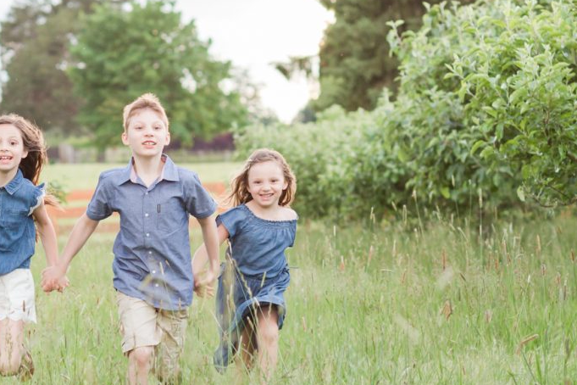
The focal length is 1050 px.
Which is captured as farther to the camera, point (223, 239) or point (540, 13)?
point (540, 13)

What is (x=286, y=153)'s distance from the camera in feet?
59.4

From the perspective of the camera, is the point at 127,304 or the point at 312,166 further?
the point at 312,166

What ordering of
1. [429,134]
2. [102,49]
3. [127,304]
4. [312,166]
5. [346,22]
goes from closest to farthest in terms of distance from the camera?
[127,304], [429,134], [312,166], [346,22], [102,49]

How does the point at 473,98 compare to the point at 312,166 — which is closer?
the point at 473,98

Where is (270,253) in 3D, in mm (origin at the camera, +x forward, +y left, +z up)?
(5544, 97, -316)

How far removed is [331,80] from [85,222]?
26.1 meters

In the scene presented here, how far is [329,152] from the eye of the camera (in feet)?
50.9

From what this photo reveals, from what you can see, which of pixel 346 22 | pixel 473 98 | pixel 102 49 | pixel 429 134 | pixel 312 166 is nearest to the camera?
pixel 473 98

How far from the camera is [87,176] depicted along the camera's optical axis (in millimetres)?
45455

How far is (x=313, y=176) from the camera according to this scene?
17.3 meters

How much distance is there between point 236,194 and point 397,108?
21.4ft

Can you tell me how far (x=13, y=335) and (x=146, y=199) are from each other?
1023 millimetres

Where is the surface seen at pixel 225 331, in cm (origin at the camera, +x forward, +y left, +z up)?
(561, 34, -73)

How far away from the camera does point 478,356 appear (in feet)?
18.7

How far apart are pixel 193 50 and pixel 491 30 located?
5842 cm

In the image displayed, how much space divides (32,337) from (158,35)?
6104 cm

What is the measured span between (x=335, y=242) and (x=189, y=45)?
56.3 m

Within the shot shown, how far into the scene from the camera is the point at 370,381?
207 inches

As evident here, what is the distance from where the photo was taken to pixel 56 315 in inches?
298

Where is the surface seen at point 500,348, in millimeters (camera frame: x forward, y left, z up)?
(5905, -1134, -838)

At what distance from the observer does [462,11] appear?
1166 cm

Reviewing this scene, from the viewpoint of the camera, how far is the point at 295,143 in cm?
1824
